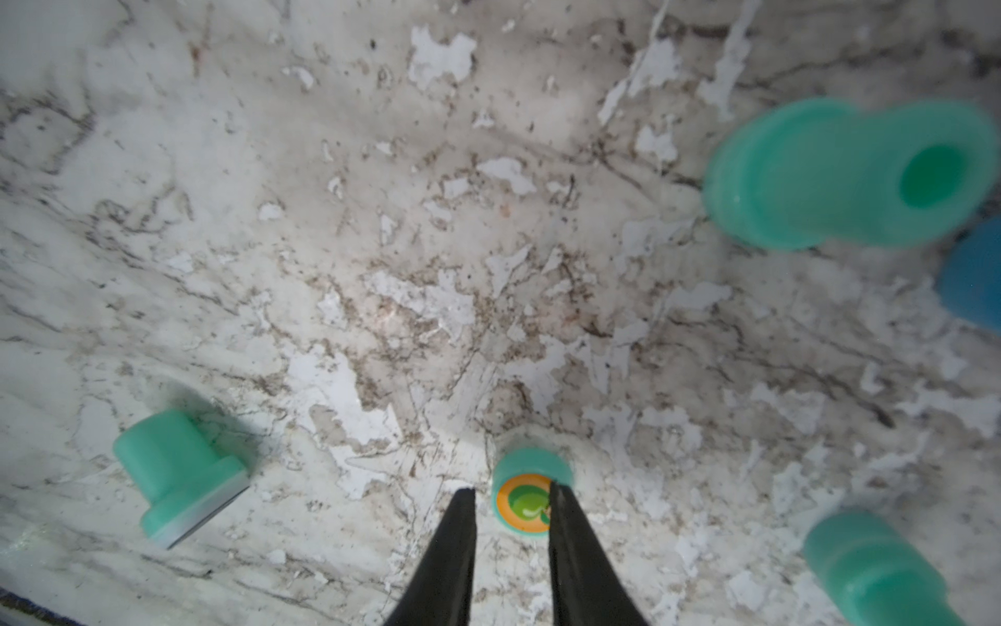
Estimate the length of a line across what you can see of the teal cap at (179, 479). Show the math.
Real size ≈ 3.5 cm
Endpoints: (135, 424), (209, 518)
Size in the image = sqrt((209 - 135)^2 + (518 - 424)^2) = 120 px
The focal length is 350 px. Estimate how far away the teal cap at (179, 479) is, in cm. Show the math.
Distance from the camera = focal length * real size / size in the image = 350 * 3.5 / 120 = 10.2 cm
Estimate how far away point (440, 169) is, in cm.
8.7
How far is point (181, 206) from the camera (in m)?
0.10
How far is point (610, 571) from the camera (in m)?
0.07
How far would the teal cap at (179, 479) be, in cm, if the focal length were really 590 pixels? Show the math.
Distance from the camera = focal length * real size / size in the image = 590 * 3.5 / 120 = 17.2 cm
